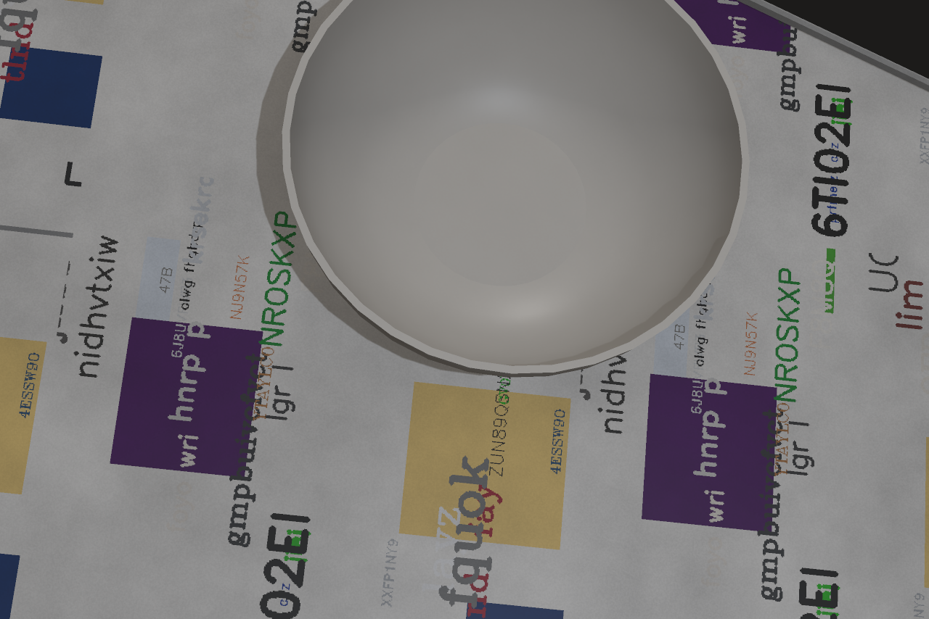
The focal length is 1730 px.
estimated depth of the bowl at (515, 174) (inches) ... 29
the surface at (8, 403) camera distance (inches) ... 28
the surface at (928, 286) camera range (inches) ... 29
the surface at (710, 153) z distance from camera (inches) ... 28
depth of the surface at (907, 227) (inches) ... 30
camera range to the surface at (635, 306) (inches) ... 28
